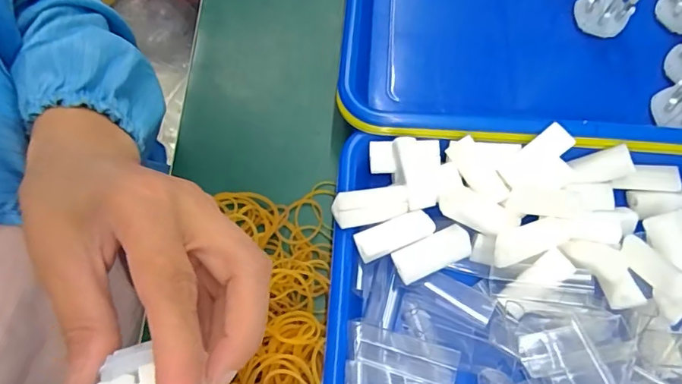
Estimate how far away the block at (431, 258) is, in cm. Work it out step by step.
Edge pixels: (396, 270), (469, 236)
Physical size ≈ 4.8 cm
Apparent size = √((469 - 396)² + (270 - 236)²) = 81 px
Focal length ≈ 480 px
Distance from the camera = focal length × physical size / apparent size = 480 × 4.8 / 81 = 28.4 cm
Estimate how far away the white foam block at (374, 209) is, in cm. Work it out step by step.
Edge pixels: (331, 210), (407, 200)
Physical size ≈ 4.6 cm
Apparent size = √((407 - 331)² + (210 - 200)²) = 77 px
Distance from the camera = focal length × physical size / apparent size = 480 × 4.6 / 77 = 28.7 cm
